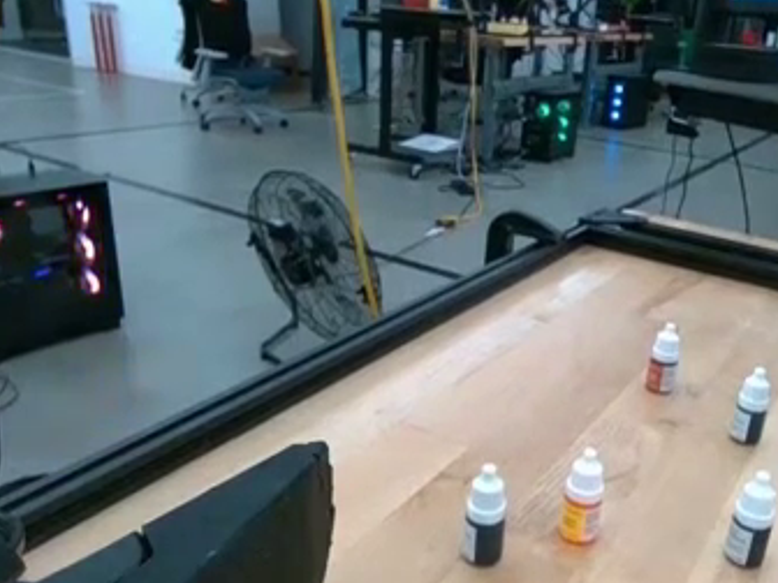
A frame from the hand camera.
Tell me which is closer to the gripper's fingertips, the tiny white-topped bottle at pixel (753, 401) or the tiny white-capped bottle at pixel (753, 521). tiny white-capped bottle
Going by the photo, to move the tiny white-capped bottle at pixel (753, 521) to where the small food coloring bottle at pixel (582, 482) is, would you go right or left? left
